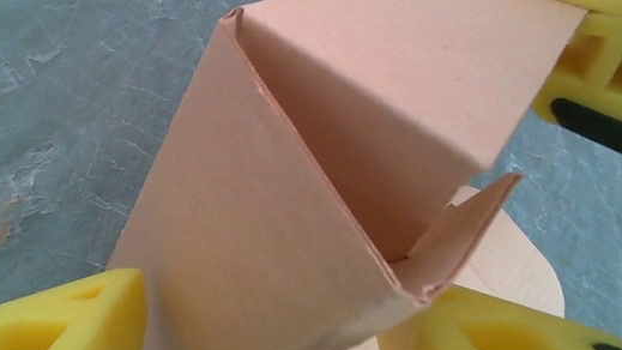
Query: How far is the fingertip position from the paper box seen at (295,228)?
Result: 1.2 inches
